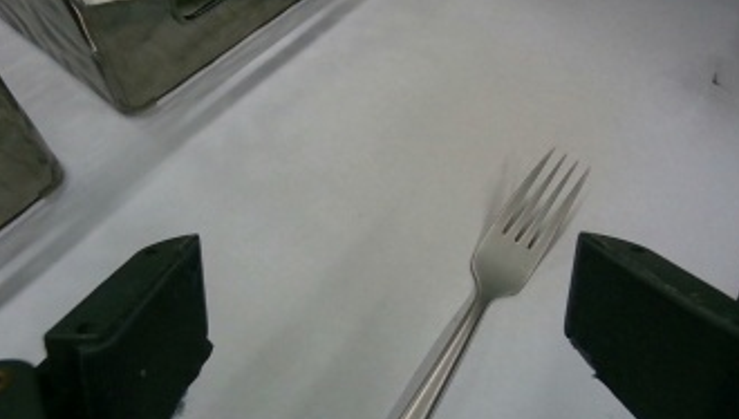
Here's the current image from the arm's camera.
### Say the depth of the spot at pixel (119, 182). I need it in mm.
196 mm

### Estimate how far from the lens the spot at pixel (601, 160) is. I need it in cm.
23.5 cm

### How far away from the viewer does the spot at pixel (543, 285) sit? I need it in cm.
19.8 cm

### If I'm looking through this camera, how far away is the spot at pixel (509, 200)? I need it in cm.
21.7 cm

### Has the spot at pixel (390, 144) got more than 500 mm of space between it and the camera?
No

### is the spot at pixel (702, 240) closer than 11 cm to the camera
No

